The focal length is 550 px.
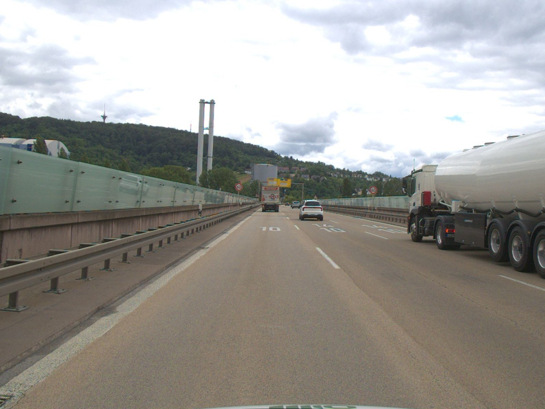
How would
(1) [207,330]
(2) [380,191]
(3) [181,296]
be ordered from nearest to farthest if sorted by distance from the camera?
(1) [207,330]
(3) [181,296]
(2) [380,191]

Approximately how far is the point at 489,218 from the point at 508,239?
945 mm

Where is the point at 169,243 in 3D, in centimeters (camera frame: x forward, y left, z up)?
(1759, 328, -120)

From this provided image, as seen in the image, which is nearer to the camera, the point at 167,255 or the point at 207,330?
the point at 207,330

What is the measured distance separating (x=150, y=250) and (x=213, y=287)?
5.82 meters

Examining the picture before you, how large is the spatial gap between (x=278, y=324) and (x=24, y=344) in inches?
114

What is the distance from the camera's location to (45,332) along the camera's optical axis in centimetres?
603

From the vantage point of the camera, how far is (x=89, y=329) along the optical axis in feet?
21.3

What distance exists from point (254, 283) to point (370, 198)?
45.1 meters

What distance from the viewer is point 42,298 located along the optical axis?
7.81 metres

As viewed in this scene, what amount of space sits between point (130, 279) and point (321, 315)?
406cm

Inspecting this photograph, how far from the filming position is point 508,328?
6.85 metres

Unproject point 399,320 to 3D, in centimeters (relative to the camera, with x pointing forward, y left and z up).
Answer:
(726, -168, -146)

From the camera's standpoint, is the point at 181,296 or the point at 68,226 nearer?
the point at 181,296

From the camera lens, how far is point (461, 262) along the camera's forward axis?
14.6 meters

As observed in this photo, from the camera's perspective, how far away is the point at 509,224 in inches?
538

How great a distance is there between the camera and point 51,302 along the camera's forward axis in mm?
7644

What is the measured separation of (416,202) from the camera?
23.0 meters

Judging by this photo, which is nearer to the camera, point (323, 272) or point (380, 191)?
point (323, 272)

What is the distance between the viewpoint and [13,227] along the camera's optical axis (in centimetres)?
862

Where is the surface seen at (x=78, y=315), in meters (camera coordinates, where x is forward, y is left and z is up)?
(6.97, 2.44, -1.33)

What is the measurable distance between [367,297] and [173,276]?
167 inches

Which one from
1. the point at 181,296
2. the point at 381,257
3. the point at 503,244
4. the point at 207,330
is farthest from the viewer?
the point at 381,257
